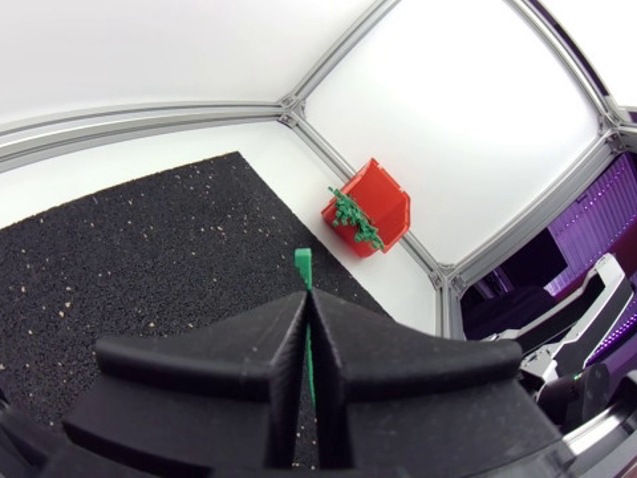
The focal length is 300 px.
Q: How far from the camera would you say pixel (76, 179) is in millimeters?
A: That's 262mm.
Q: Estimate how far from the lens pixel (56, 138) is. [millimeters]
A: 234mm.
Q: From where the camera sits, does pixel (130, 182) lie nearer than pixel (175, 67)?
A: Yes.
